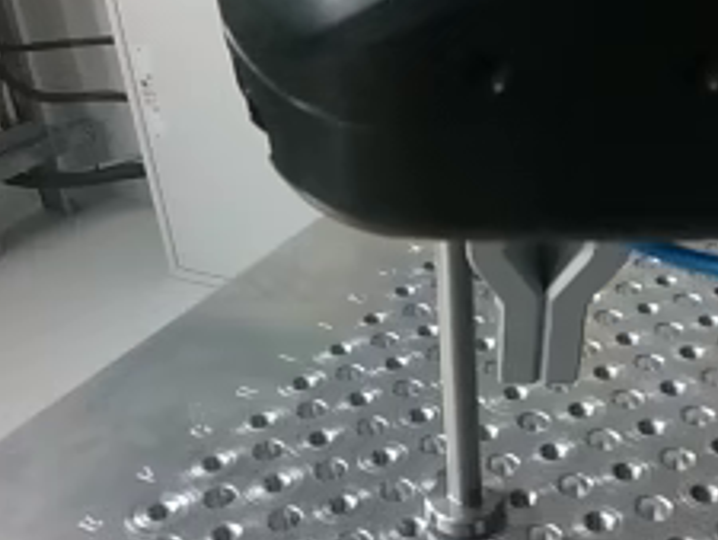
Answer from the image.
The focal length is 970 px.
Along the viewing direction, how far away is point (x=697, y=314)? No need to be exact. Close to 30 cm.
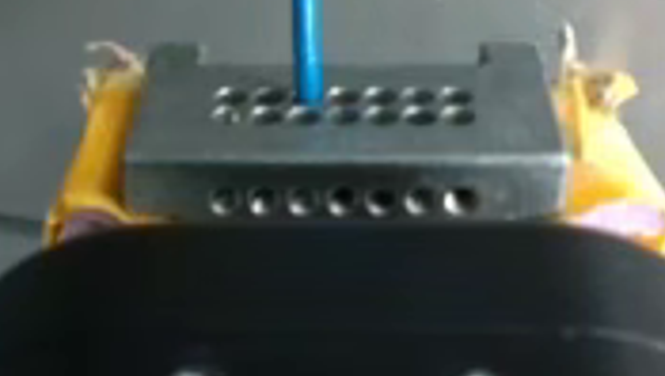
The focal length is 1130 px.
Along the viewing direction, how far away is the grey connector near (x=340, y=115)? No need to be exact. Close to 13 cm.
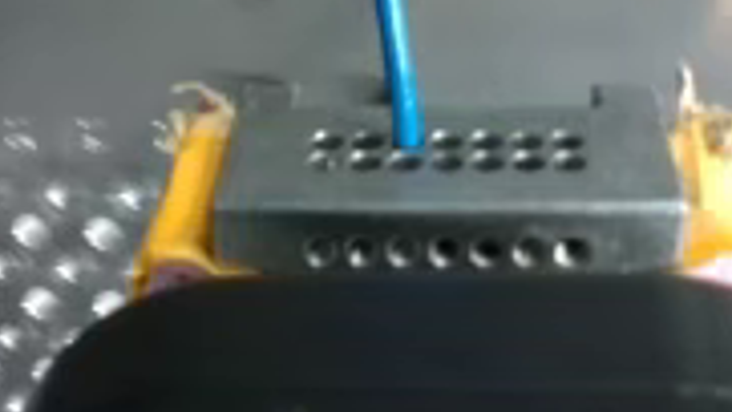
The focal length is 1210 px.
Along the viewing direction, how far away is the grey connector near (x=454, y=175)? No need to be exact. Close to 12 cm.
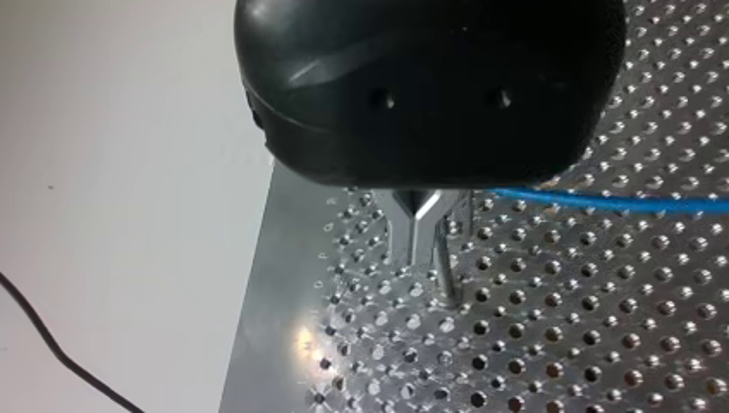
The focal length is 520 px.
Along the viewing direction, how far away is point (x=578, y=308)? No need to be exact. Close to 30 cm.
